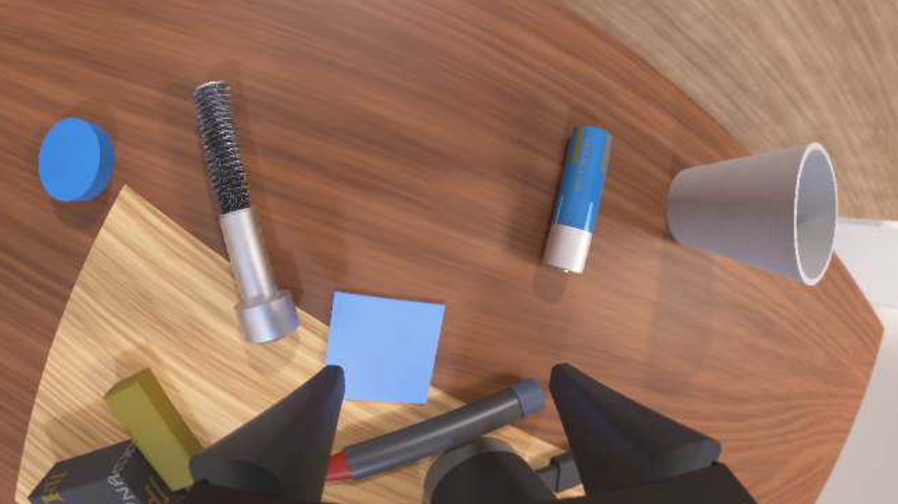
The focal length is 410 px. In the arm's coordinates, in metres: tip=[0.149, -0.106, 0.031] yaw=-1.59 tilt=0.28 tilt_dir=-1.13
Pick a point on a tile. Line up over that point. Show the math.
Tile: pixel (384, 346)
Going straight down, the gripper lands at: (415, 336)
Gap right in the image ≈ -0.014 m
Gap up in the image ≈ -0.004 m
Image right, in the arm's axes = (cos(yaw), sin(yaw)) = (cos(-1.59), sin(-1.59)) = (-0.019, -1.000)
Image up, in the arm's axes = (-sin(yaw), cos(yaw)) = (1.000, -0.019)
Move = gap right × image right + gap up × image up = -0.014 × (-0.019, -1.000) + (-0.004) × (1.000, -0.019) = (-0.004, 0.014) m
Target = tip + move = (0.149, -0.106) + (-0.004, 0.014) = (0.145, -0.092) m
Distance to move = √((-0.004)² + 0.014²) = 0.015 m
Lined up before moving (within 0.02 m)? 0.015 < 0.02, so yes
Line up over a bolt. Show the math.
Bolt: pixel (241, 223)
Going straight down, the gripper lands at: (415, 336)
Gap right in the image ≈ -0.072 m
Gap up in the image ≈ 0.055 m
Image right, in the arm's axes = (cos(yaw), sin(yaw)) = (cos(-1.59), sin(-1.59)) = (-0.019, -1.000)
Image up, in the arm's axes = (-sin(yaw), cos(yaw)) = (1.000, -0.019)
Move = gap right × image right + gap up × image up = -0.072 × (-0.019, -1.000) + 0.055 × (1.000, -0.019) = (0.056, 0.071) m
Target = tip + move = (0.149, -0.106) + (0.056, 0.071) = (0.205, -0.035) m
Distance to move = √(0.056² + 0.071²) = 0.090 m
Lined up before moving (within 0.02 m)? 0.090 ≥ 0.02, so no
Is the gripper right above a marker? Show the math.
Marker: pixel (437, 434)
Going straight down, the gripper lands at: (415, 336)
Gap right in the image ≈ 0.007 m
Gap up in the image ≈ -0.046 m
Image right, in the arm's axes = (cos(yaw), sin(yaw)) = (cos(-1.59), sin(-1.59)) = (-0.019, -1.000)
Image up, in the arm's axes = (-sin(yaw), cos(yaw)) = (1.000, -0.019)
Move = gap right × image right + gap up × image up = 0.007 × (-0.019, -1.000) + (-0.046) × (1.000, -0.019) = (-0.046, -0.006) m
Target = tip + move = (0.149, -0.106) + (-0.046, -0.006) = (0.103, -0.112) m
Distance to move = √((-0.046)² + (-0.006)²) = 0.046 m
Lined up (within 0.02 m)? 0.046 ≥ 0.02, so no
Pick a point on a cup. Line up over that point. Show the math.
Cup: pixel (761, 211)
Going straight down, the gripper lands at: (415, 336)
Gap right in the image ≈ 0.150 m
Gap up in the image ≈ 0.062 m
Image right, in the arm's axes = (cos(yaw), sin(yaw)) = (cos(-1.59), sin(-1.59)) = (-0.019, -1.000)
Image up, in the arm's axes = (-sin(yaw), cos(yaw)) = (1.000, -0.019)
Move = gap right × image right + gap up × image up = 0.150 × (-0.019, -1.000) + 0.062 × (1.000, -0.019) = (0.059, -0.151) m
Target = tip + move = (0.149, -0.106) + (0.059, -0.151) = (0.208, -0.257) m
Distance to move = √(0.059² + (-0.151)²) = 0.162 m
Lined up before moving (within 0.02 m)? 0.162 ≥ 0.02, so no
